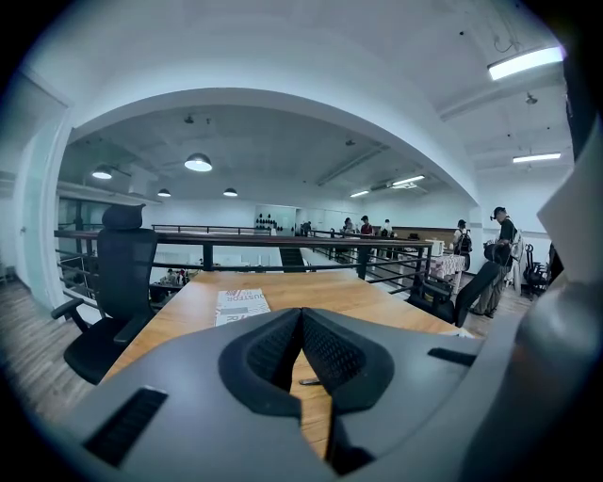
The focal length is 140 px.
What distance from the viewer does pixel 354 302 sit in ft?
2.002

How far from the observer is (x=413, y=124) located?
1.497m

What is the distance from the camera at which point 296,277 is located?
887 millimetres

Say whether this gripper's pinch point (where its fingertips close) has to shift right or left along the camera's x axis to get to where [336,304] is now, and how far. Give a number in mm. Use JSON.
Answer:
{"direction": "right", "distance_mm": 141}

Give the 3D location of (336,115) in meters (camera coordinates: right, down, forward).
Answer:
(0.357, -1.295, 1.198)

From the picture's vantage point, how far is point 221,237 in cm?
92.9

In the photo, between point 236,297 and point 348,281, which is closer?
point 236,297

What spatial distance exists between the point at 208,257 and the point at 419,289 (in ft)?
6.597

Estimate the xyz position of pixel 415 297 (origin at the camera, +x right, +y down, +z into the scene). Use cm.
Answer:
(118.9, 61.2, 120.9)

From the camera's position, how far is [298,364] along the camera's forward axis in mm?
267

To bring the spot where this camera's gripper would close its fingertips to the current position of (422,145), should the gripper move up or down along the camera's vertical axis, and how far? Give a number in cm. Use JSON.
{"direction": "up", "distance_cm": 149.5}

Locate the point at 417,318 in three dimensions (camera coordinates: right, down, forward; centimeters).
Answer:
(47.6, 33.1, 45.0)

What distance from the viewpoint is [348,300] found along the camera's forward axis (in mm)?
628

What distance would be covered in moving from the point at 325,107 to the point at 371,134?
70.4 cm

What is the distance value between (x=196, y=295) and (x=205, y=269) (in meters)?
0.469

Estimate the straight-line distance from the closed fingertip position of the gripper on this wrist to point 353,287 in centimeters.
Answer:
78.1

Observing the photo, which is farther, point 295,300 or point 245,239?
point 245,239

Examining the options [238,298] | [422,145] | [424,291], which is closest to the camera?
[238,298]

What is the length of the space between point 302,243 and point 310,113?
4.381 ft

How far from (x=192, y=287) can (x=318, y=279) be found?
711 mm

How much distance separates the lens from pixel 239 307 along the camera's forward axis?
1.400 ft

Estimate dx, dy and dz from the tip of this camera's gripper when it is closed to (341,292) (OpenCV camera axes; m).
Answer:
(0.198, 0.230, 0.605)

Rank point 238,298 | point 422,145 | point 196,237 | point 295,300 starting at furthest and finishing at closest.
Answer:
point 422,145, point 196,237, point 295,300, point 238,298

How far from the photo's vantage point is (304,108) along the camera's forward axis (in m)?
1.130

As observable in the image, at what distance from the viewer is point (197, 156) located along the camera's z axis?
216.8 cm

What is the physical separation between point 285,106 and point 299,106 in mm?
129

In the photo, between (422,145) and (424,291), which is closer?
(424,291)
